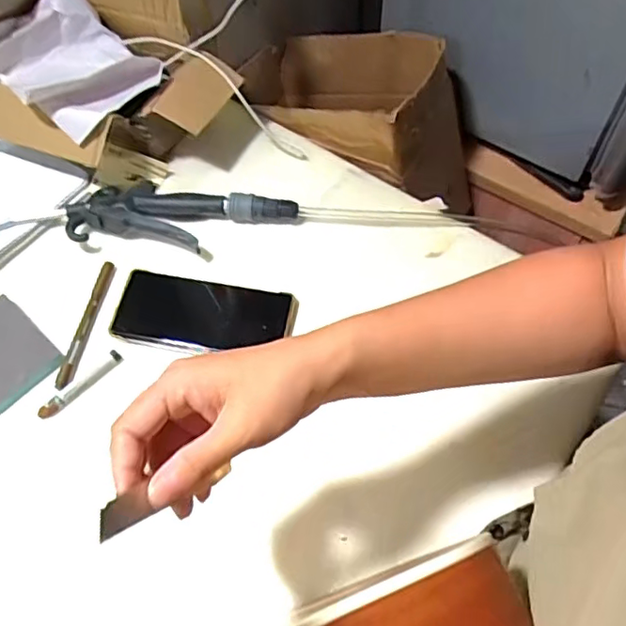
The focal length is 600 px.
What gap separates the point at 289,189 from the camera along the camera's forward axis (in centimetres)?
63.4

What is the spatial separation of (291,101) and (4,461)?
0.634m

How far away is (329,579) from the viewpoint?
0.450 metres

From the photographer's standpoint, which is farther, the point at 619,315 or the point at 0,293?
the point at 0,293

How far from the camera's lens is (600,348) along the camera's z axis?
0.348 metres

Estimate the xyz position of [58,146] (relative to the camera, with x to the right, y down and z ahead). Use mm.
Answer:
(-257, -169, 604)

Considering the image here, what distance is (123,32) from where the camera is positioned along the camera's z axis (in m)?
0.673

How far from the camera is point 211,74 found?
621 mm

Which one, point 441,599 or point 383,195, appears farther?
point 383,195

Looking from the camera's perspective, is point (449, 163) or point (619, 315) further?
point (449, 163)

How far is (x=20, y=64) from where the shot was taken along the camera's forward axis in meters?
0.641

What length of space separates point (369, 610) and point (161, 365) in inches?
13.40

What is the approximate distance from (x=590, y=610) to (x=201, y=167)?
56.8cm

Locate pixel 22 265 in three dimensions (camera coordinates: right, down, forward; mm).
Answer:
(-294, -48, 603)

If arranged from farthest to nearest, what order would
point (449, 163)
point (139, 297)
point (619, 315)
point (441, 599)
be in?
point (449, 163), point (139, 297), point (619, 315), point (441, 599)

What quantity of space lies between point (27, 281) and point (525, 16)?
79.3 centimetres

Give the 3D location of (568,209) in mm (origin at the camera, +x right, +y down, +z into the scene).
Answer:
(333, -135, 779)

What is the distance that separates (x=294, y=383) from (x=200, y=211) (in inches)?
14.55

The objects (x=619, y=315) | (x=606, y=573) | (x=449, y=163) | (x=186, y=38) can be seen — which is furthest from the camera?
(x=449, y=163)

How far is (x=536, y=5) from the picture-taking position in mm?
877

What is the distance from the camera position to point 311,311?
0.572m

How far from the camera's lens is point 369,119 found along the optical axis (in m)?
0.648

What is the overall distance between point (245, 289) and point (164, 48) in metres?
0.295
